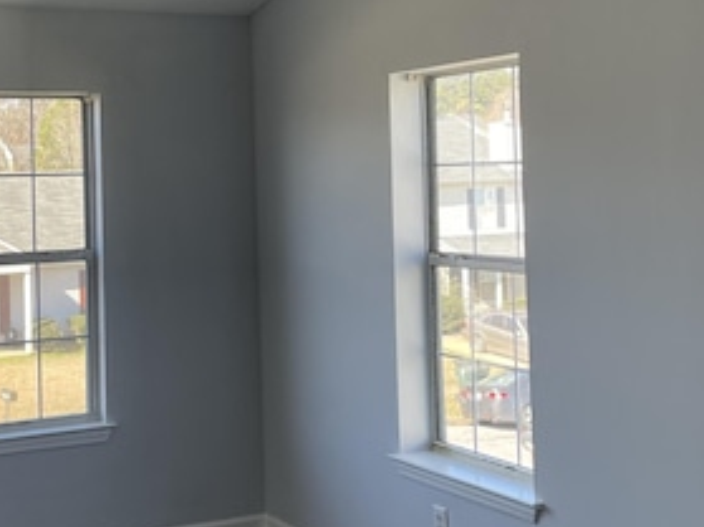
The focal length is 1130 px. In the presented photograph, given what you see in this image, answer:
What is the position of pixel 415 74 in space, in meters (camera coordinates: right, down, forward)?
(0.22, -0.67, 4.03)

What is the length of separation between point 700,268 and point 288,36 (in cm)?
221

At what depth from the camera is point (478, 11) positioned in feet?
11.9

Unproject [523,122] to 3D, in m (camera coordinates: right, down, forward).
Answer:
(0.52, -0.44, 3.52)

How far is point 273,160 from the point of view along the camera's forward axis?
15.9 feet

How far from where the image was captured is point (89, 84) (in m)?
4.57

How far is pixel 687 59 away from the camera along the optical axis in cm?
301

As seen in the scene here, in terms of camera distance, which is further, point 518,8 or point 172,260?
point 172,260

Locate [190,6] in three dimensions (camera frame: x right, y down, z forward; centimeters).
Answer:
(-68, -110, 470)

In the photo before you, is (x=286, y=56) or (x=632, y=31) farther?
(x=286, y=56)

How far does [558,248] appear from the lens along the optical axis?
3447 millimetres

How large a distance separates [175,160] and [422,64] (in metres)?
1.36

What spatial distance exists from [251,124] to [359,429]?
1.46 m

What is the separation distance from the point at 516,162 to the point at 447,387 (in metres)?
0.90

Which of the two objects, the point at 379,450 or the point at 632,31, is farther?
the point at 379,450

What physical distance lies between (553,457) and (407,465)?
726 millimetres

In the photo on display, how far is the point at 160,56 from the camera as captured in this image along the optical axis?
4.72 meters

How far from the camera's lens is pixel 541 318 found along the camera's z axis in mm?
3531

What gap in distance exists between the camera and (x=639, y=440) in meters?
3.23

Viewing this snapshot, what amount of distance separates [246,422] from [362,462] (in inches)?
32.3

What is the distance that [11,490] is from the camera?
4.46 m
